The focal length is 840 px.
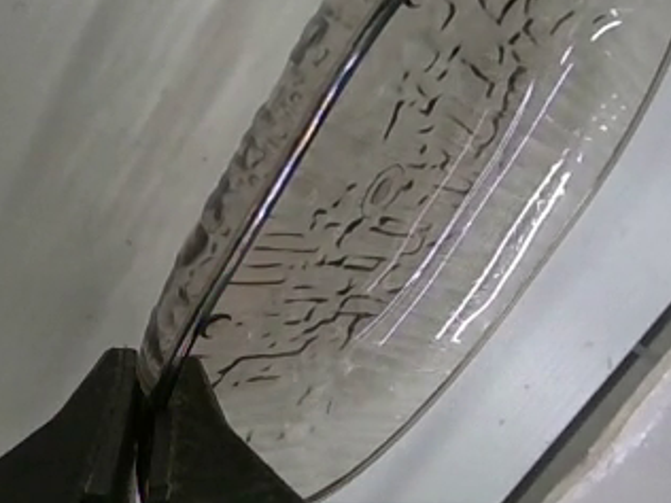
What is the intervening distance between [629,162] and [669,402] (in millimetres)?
125

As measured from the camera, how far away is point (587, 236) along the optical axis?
0.260m

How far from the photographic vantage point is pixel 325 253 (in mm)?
162

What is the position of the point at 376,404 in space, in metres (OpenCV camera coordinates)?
(0.010, 0.037, 0.208)

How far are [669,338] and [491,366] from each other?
0.085 m

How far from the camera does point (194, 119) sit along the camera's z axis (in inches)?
6.49

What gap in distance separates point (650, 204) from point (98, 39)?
0.186 metres

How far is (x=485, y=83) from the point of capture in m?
0.166

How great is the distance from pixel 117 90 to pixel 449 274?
9.0cm

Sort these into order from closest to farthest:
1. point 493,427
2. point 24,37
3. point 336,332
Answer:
point 24,37
point 336,332
point 493,427

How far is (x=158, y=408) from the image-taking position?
11.2 centimetres

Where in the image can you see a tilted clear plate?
(476, 166)

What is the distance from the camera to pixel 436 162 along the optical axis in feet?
0.565

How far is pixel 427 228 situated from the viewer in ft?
0.606

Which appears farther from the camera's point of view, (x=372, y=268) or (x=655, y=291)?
(x=655, y=291)

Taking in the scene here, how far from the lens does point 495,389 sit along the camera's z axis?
0.905 feet

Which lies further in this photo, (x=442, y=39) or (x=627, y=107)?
(x=627, y=107)

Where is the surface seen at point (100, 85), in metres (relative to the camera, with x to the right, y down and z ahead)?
(-0.043, -0.031, 0.150)
